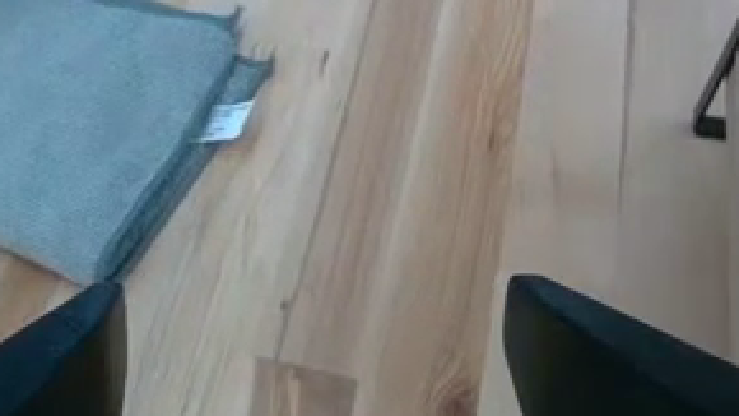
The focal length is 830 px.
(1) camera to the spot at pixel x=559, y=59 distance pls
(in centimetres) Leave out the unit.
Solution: 41.3
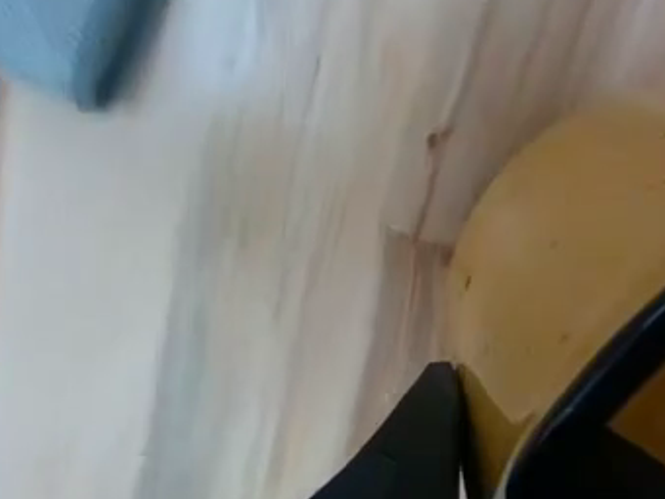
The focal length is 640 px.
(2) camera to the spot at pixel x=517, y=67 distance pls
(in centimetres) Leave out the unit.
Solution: 14.7
